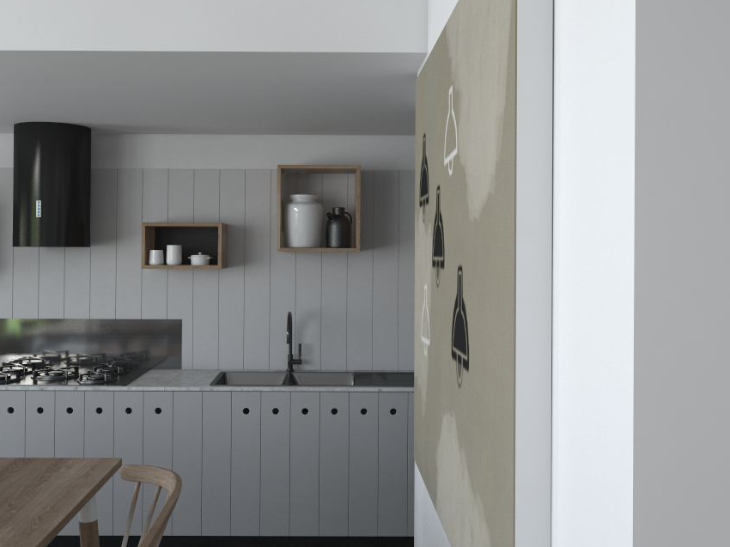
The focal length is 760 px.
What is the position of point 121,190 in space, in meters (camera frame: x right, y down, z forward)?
(-1.45, -0.49, 4.43)

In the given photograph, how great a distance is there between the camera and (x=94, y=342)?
4.45 m

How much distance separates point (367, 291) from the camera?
4.53 meters

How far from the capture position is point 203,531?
13.0 feet

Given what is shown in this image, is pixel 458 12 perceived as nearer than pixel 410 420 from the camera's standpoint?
Yes

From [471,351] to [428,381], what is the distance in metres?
0.65

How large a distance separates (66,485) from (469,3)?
5.90ft

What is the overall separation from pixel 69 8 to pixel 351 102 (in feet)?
4.46

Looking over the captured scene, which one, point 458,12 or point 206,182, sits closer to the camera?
point 458,12

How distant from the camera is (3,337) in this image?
14.5 feet

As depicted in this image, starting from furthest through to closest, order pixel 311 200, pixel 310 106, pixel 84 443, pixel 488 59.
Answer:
pixel 311 200
pixel 84 443
pixel 310 106
pixel 488 59

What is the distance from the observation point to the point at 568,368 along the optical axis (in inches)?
43.2

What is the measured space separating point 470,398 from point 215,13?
1710 mm

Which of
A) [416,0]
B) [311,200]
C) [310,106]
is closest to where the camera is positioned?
[416,0]

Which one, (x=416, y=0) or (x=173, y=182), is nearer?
(x=416, y=0)

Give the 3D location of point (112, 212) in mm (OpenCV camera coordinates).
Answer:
(-1498, -362, 4435)

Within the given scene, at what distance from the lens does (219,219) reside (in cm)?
448

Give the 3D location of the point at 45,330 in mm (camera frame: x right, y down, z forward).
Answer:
(-1892, 337, 4438)

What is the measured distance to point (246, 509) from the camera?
3.96m

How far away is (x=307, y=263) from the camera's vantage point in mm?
4507

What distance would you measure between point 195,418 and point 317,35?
86.3 inches

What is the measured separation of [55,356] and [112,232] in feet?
2.67

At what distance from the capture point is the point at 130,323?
446 cm
